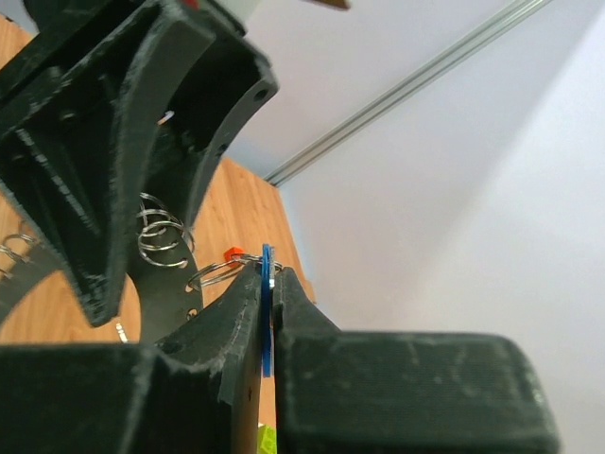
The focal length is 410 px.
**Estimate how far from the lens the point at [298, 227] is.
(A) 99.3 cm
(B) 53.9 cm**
(A)

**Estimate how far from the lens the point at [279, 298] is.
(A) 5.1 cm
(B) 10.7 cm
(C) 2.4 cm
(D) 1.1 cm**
(B)

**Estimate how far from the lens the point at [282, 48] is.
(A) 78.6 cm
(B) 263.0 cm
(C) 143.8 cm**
(A)

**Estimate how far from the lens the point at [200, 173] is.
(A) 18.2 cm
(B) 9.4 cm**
(A)

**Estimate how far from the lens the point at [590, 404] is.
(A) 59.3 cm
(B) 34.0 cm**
(A)

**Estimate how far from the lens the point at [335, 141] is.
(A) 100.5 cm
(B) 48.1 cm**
(A)

